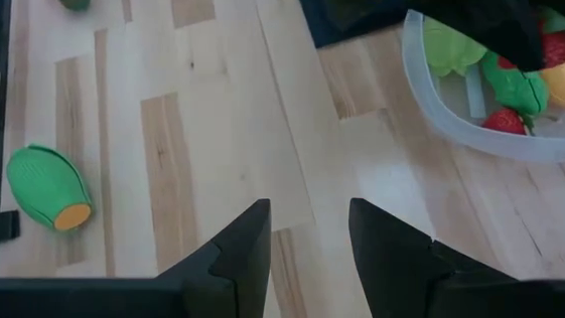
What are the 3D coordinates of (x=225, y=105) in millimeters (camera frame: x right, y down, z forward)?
(-54, -51, 306)

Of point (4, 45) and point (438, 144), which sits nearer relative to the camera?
point (438, 144)

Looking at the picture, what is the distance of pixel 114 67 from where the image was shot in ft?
1.086

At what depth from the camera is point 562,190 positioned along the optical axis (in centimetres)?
25.6

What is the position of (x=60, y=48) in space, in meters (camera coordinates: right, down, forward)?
(-0.239, -0.119, 0.346)

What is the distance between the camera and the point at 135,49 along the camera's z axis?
33.5 cm

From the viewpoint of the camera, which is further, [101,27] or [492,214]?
[101,27]

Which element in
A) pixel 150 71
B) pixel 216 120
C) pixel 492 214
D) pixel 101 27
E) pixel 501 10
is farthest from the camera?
pixel 101 27

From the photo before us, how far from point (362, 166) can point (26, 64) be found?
0.364 m

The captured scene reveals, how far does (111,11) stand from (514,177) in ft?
1.397

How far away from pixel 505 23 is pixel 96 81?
1.129 feet

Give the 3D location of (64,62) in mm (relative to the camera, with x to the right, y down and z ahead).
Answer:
(-229, -102, 339)

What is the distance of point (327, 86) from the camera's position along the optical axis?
0.993 feet

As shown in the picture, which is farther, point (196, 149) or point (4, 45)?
point (4, 45)

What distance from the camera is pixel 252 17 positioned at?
0.334 metres

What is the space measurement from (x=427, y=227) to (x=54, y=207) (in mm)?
290

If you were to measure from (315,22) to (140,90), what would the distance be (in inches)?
7.30

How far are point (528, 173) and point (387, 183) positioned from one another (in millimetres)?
112

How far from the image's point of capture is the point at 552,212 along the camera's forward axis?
252 millimetres

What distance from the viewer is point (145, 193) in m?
0.287

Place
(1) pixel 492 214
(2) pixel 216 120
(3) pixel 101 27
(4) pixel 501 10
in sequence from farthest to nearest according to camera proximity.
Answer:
(3) pixel 101 27
(2) pixel 216 120
(1) pixel 492 214
(4) pixel 501 10

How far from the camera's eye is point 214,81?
31.5 cm

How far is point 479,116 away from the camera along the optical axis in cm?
27.5
